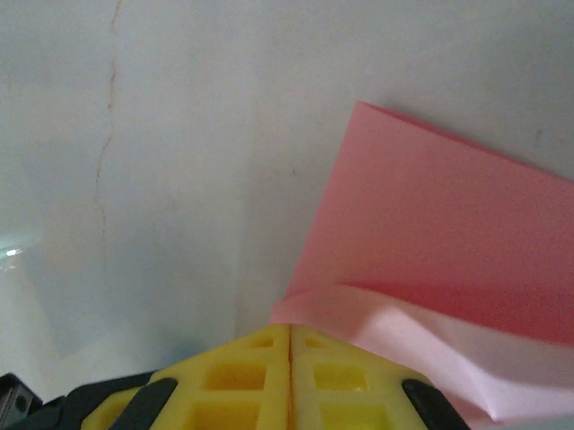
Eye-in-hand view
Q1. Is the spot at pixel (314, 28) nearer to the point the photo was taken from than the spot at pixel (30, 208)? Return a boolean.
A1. True

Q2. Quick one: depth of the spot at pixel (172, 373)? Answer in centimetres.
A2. Around 6.6 cm

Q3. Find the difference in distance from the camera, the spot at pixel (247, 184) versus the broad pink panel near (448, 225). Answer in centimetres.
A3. Around 3.0 cm

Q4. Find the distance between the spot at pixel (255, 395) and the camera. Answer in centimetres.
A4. Around 5.9 cm

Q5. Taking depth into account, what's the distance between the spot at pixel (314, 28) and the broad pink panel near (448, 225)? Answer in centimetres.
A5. Around 5.3 cm

